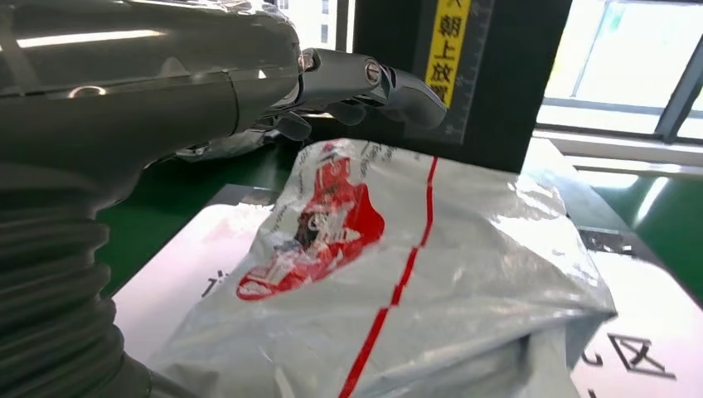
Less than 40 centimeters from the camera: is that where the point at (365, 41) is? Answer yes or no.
yes
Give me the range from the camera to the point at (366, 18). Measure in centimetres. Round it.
25
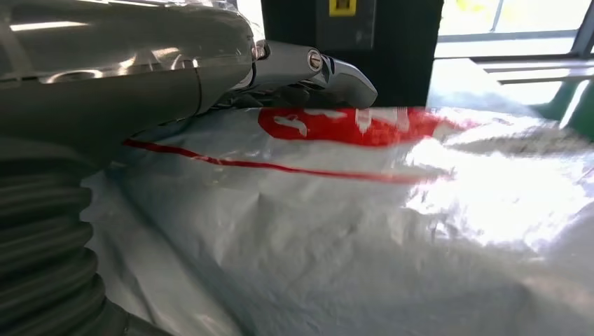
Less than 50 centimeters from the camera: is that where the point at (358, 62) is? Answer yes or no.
yes
